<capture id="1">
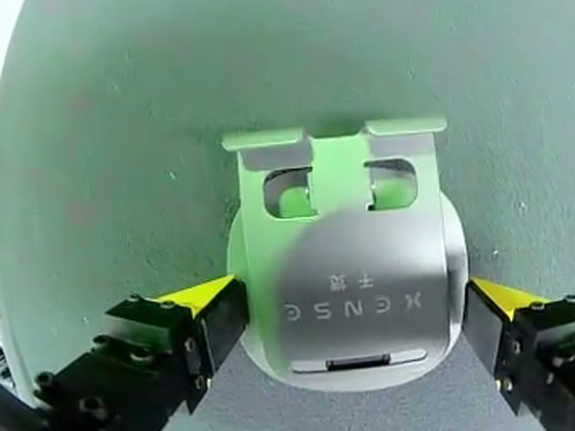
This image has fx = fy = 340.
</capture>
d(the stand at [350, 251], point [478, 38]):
9 centimeters.
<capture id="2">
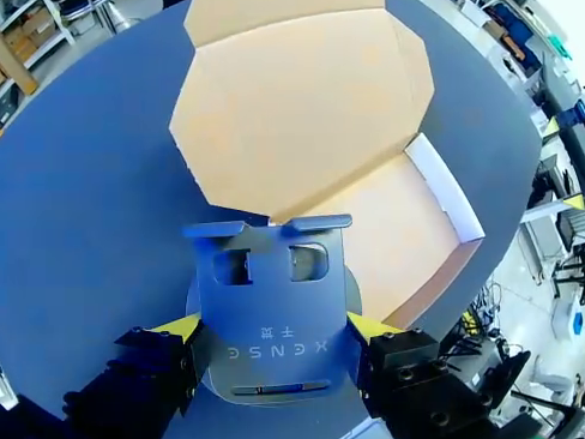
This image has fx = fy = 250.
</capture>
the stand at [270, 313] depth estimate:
9 centimeters.
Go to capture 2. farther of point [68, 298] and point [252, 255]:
Point [68, 298].
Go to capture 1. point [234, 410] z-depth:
13 centimeters.
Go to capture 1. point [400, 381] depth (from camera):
11 centimeters.
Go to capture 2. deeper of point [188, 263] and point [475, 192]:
Point [475, 192].
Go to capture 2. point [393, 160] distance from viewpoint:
27 centimeters.
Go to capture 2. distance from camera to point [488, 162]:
30 centimeters.
